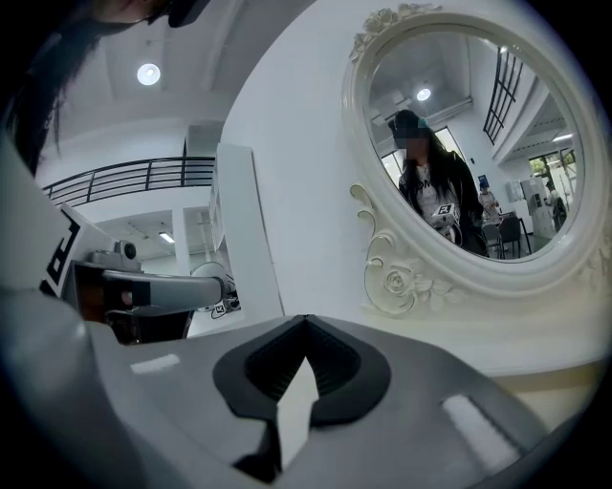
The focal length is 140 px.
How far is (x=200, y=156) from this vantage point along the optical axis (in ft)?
9.574

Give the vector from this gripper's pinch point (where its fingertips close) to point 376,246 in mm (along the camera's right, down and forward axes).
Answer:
(158, -46, 186)

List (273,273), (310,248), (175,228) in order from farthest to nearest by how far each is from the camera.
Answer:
1. (175,228)
2. (273,273)
3. (310,248)

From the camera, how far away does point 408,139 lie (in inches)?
8.58

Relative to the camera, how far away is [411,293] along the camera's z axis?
0.238m

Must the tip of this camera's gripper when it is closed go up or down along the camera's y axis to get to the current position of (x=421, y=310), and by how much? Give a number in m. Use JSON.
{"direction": "down", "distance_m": 0.082}

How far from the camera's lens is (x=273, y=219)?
78.3 cm

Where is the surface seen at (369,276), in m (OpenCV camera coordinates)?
(0.147, 0.076, 0.314)

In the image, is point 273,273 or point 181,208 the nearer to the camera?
point 273,273

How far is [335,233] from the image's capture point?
1.492 feet

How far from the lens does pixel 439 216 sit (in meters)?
0.203

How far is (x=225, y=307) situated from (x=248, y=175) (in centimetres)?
89.0

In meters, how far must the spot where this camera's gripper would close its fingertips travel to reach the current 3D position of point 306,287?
0.540

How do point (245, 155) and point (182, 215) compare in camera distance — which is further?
point (182, 215)

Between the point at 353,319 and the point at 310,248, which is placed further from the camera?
the point at 310,248

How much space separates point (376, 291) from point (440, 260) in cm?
15.5

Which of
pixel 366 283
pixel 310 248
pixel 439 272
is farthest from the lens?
pixel 310 248

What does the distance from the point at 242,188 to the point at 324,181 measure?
24.77 inches

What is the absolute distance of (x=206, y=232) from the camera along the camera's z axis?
3.824 m

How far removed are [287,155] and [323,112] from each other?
25.9 centimetres

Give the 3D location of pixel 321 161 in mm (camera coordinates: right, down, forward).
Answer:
(52, -277, 445)

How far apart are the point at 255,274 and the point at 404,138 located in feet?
2.835

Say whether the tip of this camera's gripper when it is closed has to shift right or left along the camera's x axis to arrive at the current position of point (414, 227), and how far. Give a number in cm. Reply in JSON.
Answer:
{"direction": "right", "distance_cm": 19.7}

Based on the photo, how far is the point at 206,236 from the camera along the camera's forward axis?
3.831m

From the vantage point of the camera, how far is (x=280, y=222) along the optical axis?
72.4 centimetres

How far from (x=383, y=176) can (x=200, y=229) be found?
4762 mm

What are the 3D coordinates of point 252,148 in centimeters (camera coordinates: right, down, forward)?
(-40.0, -71.3, 92.4)
